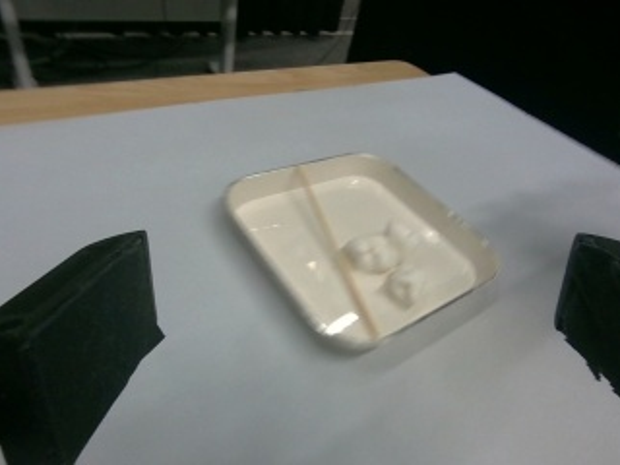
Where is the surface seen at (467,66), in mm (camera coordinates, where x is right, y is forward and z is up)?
(385, 1016, 404)

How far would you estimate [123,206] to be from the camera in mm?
280

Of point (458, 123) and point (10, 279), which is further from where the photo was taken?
point (458, 123)

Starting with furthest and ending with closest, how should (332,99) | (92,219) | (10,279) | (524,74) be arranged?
(524,74), (332,99), (92,219), (10,279)

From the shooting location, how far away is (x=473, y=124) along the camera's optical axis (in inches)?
19.30

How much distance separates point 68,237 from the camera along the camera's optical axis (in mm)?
252

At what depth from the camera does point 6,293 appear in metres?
0.217

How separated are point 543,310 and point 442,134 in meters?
0.235

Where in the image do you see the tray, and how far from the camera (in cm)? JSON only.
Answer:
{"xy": [479, 264], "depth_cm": 29.2}

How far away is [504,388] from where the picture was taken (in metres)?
0.230

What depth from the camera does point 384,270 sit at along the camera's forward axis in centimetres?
27.9

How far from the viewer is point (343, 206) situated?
1.060 ft

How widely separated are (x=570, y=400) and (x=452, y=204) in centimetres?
17.3

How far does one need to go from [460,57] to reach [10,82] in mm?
1479

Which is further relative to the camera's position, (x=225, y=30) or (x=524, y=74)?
(x=225, y=30)

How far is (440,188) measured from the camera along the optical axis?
1.216 feet

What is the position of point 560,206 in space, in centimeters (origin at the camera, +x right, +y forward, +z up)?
(23.7, 39.1, 2.5)

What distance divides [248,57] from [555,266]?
2.008m
